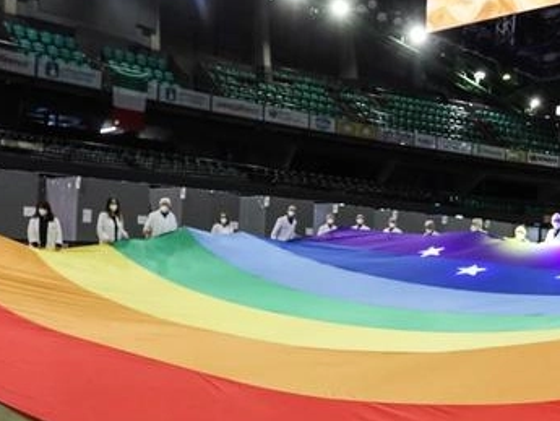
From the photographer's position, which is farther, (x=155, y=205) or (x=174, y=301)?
(x=155, y=205)

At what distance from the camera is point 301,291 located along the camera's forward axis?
5540 millimetres

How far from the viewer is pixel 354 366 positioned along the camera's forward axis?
2969 millimetres

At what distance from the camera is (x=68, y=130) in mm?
19395

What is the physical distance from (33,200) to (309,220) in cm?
642

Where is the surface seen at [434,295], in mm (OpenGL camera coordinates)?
(1273, -691, -5027)

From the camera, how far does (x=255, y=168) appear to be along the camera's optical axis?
1822 cm

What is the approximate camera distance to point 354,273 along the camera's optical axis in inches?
229

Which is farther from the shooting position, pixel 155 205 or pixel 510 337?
pixel 155 205

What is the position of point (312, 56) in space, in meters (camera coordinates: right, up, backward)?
(1.34, 5.61, -23.58)

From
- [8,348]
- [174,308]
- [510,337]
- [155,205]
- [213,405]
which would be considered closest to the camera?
[213,405]

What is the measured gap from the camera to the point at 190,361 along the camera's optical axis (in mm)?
3336

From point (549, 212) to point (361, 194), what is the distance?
964 cm

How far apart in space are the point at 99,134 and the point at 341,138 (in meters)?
6.99

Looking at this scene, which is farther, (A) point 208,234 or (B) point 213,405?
(A) point 208,234

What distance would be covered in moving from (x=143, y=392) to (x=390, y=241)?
168 inches

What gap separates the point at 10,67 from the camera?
1572cm

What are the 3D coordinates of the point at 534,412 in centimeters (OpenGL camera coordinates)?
(87, -69, -203)

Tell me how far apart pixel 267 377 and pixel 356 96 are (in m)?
20.0

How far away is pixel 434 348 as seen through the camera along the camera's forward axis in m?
3.10

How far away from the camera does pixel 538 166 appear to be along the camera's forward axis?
23.5m

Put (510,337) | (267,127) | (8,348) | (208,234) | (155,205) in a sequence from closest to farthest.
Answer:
(510,337) < (8,348) < (208,234) < (155,205) < (267,127)

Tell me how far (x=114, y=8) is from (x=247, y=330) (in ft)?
57.8
